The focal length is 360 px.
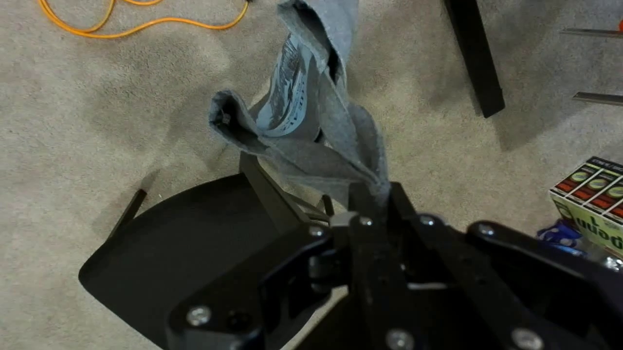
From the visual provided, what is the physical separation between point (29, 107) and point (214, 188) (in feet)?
2.299

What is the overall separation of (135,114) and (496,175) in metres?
1.305

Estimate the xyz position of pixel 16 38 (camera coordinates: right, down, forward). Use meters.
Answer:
(-0.797, -0.369, 0.958)

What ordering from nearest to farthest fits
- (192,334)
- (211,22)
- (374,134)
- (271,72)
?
1. (192,334)
2. (374,134)
3. (211,22)
4. (271,72)

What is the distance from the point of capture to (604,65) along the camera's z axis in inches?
51.40

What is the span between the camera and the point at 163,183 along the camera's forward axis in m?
1.163

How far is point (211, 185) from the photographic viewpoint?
750 mm

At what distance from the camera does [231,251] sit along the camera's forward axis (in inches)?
29.23

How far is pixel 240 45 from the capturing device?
1058mm

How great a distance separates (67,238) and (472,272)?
1.383 meters

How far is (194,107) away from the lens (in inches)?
43.19

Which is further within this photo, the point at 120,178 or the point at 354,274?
the point at 120,178

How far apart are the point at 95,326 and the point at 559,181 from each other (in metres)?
1.881

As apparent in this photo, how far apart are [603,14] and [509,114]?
0.445 m

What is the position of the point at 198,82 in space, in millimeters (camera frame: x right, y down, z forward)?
(-348, -282, 1075)

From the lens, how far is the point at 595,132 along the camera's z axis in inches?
55.32

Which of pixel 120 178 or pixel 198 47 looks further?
pixel 120 178

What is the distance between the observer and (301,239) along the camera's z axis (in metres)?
0.115

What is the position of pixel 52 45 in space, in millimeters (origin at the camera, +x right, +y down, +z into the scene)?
(-715, -358, 977)

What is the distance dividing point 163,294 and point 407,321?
77.1 cm

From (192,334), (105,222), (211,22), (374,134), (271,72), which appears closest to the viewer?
(192,334)

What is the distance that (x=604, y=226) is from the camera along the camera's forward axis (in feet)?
4.158

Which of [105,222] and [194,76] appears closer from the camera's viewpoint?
[194,76]
